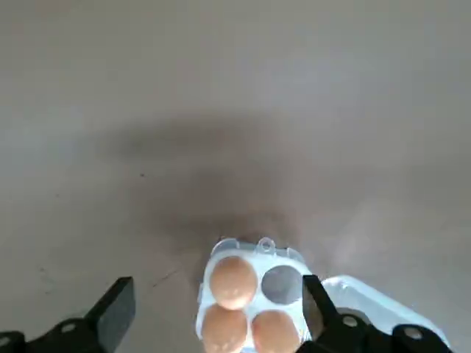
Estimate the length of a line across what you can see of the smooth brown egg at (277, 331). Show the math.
Actual span ≈ 3.9 cm
Endpoints: (252, 331), (296, 331)
Apparent span = 296 − 252 = 44 px
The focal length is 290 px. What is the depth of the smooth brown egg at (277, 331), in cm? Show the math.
Distance = focal length × actual span ÷ apparent span = 290 × 3.9 ÷ 44 = 25.7 cm
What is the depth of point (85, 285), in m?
0.30
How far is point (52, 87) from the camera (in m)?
0.26
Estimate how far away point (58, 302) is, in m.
0.31
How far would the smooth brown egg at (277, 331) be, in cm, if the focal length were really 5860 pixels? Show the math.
Distance = focal length × actual span ÷ apparent span = 5860 × 3.9 ÷ 44 = 519.4 cm
